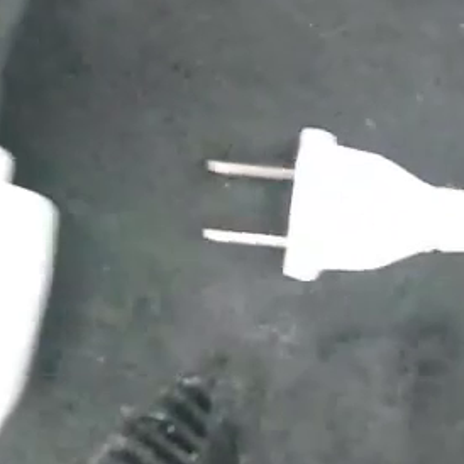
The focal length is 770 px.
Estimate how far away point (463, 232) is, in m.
0.14
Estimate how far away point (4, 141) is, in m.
0.14
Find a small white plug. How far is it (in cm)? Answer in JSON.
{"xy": [361, 215], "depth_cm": 13.6}
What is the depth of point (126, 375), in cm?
15.9
